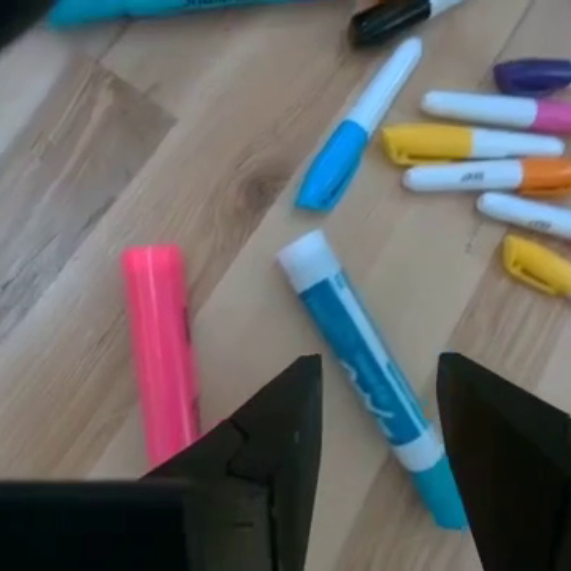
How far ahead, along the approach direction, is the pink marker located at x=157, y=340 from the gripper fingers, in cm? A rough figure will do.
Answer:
5cm more.
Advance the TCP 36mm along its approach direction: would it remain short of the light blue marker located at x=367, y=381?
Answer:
Yep
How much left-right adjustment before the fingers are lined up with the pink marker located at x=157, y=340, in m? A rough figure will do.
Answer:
From here, 0.07m left.
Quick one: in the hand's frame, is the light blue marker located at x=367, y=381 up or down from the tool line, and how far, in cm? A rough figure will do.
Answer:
Move 4cm down.
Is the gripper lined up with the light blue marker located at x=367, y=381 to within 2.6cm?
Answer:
Nope
